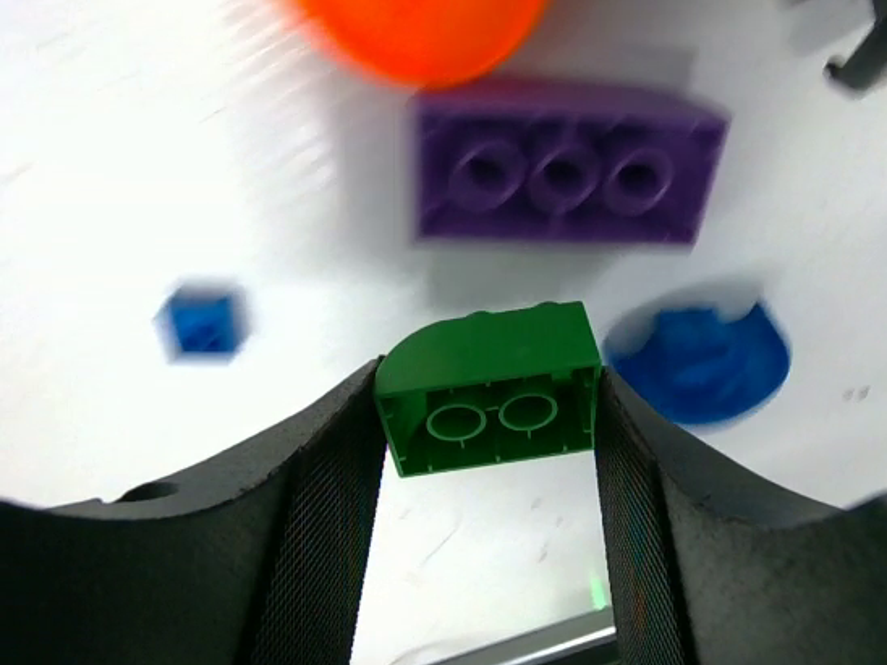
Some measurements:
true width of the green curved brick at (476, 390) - 4 cm
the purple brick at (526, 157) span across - 3 cm
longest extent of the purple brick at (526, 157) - 6 cm
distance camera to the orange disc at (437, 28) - 12 cm
